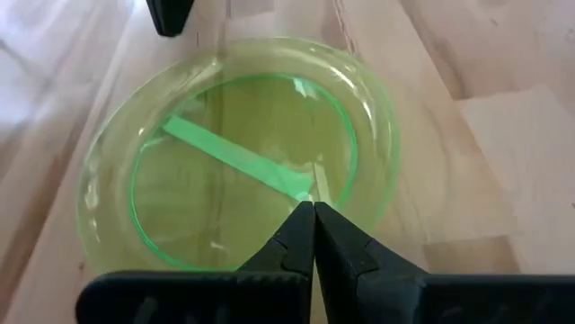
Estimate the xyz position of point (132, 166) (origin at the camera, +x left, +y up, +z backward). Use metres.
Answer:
(0.094, -0.001, -0.172)

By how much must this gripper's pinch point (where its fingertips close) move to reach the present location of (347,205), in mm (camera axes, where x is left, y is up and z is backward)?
(-17, 0, -29)

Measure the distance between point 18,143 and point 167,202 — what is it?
0.135 metres

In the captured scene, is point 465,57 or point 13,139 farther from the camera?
point 13,139

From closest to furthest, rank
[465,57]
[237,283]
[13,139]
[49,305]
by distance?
[237,283], [49,305], [465,57], [13,139]

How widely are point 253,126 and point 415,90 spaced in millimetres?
98

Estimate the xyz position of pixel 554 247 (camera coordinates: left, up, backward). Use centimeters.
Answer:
(-10.7, -3.3, -11.6)

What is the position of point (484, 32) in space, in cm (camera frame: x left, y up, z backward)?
(-12.8, 8.7, -18.9)

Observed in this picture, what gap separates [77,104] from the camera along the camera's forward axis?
8.39 inches

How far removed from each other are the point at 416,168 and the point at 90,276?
0.167m

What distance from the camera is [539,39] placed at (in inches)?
7.00

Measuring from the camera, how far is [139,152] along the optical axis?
17.7cm

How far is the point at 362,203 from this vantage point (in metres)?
0.138

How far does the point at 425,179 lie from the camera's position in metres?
0.140

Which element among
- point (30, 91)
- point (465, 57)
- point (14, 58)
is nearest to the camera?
point (465, 57)

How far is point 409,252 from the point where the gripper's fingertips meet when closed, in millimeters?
47

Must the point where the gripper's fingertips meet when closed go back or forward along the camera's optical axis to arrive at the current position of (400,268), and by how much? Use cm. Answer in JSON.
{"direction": "back", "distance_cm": 5.0}

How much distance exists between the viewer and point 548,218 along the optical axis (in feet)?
0.401

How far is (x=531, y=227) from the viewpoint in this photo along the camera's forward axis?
0.398ft

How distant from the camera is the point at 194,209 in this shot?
5.91 inches

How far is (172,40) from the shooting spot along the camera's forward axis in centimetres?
24.1

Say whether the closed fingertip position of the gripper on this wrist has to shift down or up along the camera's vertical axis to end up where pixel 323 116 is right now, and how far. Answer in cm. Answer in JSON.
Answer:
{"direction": "up", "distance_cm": 4.7}

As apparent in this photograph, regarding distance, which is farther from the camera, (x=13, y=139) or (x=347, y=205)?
(x=13, y=139)

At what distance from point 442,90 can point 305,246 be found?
0.472 ft

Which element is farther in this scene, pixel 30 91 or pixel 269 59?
pixel 30 91

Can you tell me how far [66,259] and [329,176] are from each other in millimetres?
140

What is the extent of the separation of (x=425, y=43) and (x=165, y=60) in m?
0.191
